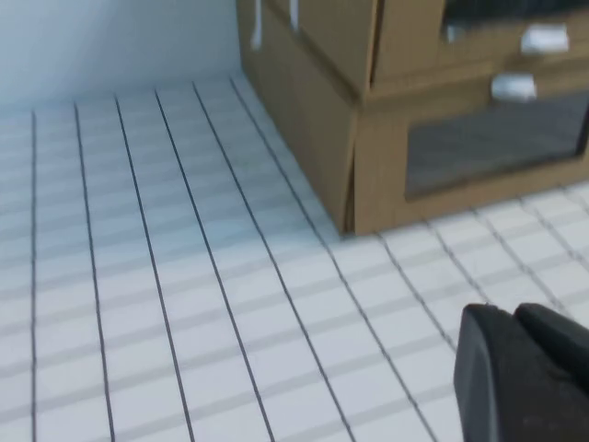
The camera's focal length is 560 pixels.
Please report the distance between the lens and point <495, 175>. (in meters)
0.478 meters.
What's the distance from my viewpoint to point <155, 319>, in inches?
16.3 inches.
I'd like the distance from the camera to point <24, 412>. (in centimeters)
36.2 centimeters.
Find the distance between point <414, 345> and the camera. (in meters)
0.393 meters.
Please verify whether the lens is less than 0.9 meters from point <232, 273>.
Yes.
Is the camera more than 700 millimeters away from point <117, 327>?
No.
